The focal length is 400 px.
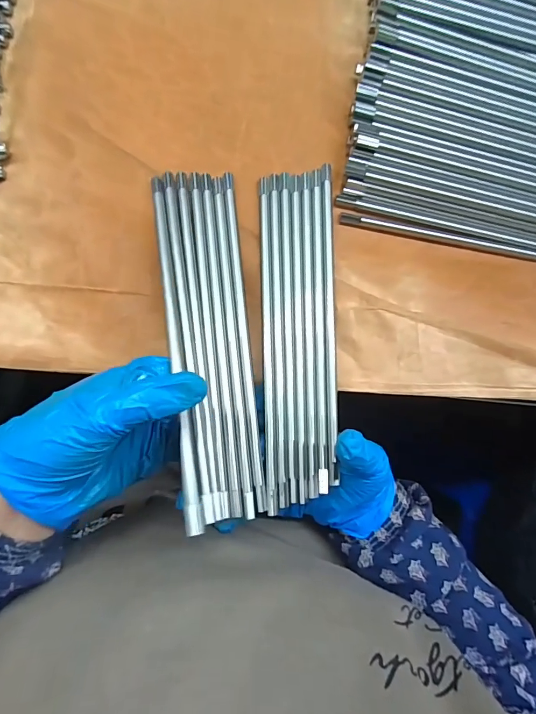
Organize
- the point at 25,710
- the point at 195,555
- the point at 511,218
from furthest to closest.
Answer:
the point at 511,218
the point at 195,555
the point at 25,710

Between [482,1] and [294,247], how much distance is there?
24.0 centimetres

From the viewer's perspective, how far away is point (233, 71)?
11.78 inches

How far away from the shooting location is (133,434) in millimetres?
238

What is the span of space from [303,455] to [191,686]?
0.137m

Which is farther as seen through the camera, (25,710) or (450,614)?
(450,614)

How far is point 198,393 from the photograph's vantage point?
204 millimetres

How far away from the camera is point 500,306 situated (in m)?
0.306

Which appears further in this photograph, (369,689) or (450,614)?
(450,614)

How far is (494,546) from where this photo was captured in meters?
0.560

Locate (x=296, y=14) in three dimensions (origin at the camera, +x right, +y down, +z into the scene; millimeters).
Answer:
(22, -265, 303)

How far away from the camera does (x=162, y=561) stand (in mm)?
242

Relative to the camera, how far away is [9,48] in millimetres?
275

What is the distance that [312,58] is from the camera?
1.005ft

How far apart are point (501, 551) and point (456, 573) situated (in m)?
0.313

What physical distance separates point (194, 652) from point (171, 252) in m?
0.226

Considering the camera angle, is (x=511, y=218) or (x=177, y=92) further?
(x=511, y=218)

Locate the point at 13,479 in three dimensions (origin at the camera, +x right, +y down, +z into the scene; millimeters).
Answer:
(-122, 58, 193)

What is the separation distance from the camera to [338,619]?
218 millimetres

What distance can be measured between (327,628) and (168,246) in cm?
24.4

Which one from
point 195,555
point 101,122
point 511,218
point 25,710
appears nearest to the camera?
point 25,710

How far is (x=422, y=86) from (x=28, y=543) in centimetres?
40.4

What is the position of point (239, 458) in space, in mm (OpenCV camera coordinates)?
(-18, 65, 258)
